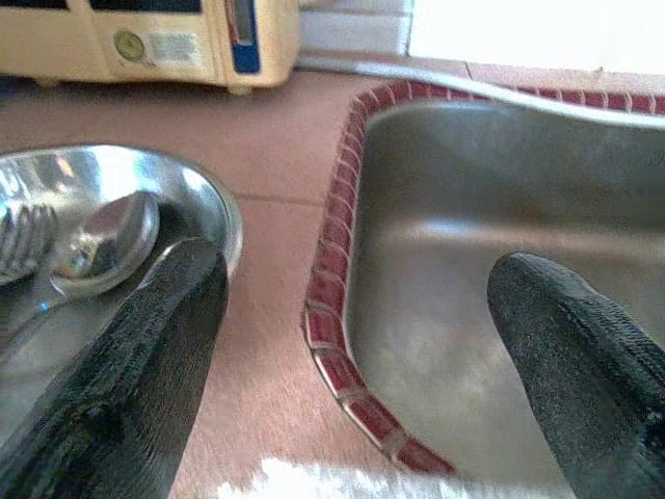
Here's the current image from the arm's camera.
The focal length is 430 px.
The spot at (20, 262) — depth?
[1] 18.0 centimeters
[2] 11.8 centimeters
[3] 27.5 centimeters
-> [1]
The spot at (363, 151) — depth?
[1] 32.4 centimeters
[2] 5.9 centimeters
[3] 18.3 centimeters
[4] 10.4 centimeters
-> [1]
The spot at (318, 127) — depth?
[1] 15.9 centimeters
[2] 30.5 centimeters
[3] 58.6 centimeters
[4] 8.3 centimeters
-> [2]
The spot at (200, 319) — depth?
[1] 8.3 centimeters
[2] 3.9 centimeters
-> [1]
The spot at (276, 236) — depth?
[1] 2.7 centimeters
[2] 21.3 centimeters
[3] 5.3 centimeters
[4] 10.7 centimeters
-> [2]
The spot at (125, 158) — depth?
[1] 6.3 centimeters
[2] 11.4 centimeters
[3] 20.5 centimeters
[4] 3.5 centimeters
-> [3]
